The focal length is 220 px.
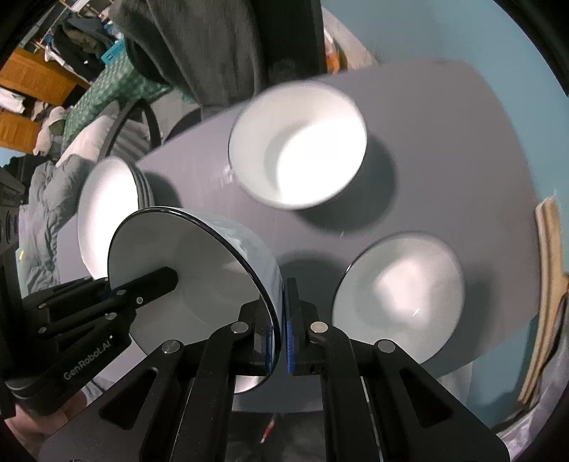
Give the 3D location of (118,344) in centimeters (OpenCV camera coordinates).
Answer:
(-9.1, 6.6, 9.0)

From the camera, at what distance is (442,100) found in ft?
0.638

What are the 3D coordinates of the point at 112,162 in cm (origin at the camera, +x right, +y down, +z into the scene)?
(-25.8, -10.8, 26.5)

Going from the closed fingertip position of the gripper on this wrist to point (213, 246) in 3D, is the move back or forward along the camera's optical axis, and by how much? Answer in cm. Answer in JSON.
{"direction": "forward", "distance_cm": 2.4}

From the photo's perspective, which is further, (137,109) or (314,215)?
(137,109)

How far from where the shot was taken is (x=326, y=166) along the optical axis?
0.722 ft

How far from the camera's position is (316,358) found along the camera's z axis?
64 mm

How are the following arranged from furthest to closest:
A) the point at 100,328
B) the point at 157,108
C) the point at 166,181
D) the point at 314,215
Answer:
the point at 157,108 > the point at 166,181 > the point at 314,215 > the point at 100,328

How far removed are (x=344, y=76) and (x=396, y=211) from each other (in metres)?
0.189

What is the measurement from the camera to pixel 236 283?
15.6cm

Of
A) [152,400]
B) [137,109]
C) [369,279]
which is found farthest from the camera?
[137,109]

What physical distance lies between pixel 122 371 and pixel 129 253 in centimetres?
42.2

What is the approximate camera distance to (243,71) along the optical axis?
33.5cm

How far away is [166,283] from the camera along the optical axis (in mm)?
141

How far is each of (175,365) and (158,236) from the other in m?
0.101

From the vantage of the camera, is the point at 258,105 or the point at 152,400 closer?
the point at 152,400

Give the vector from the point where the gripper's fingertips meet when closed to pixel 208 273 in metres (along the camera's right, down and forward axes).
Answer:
(-0.051, -0.005, 0.027)

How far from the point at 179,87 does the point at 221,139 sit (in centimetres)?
31.2

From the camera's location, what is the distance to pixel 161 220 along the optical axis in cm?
12.7

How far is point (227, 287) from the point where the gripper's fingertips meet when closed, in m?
0.046

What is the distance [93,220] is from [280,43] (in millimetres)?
437

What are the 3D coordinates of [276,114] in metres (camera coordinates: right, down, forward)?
(0.001, -0.126, 0.215)

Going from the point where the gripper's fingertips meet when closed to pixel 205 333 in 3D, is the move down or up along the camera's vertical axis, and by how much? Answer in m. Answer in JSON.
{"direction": "down", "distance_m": 0.044}

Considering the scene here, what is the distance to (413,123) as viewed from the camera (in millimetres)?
208

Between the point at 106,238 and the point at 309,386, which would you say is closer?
the point at 309,386

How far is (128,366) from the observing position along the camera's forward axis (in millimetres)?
313

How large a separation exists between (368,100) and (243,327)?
0.920 ft
